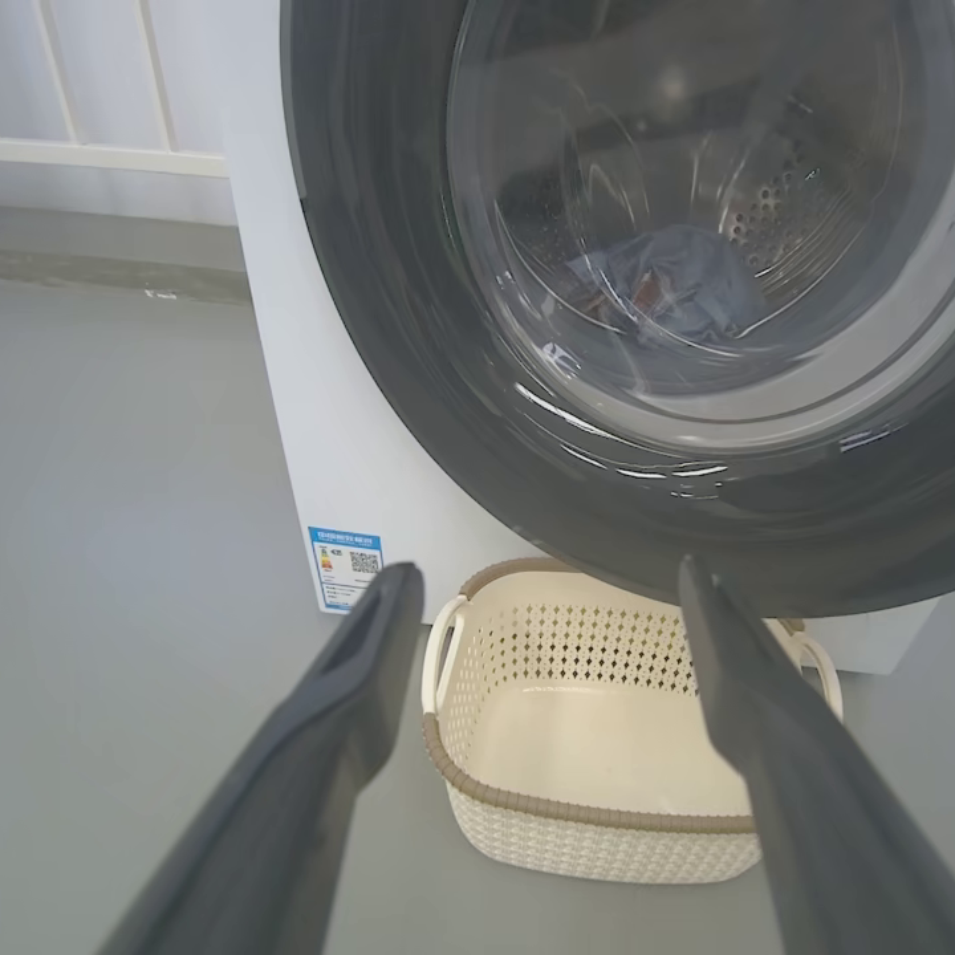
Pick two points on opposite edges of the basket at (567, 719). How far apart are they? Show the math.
Actual size ≈ 24.5 cm
Opposite edges: (509, 562), (628, 881)
Apparent size = √((628 - 509)² + (881 - 562)²) = 340 px
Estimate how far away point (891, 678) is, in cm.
63.5
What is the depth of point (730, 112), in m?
0.367
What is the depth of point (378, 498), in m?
0.532
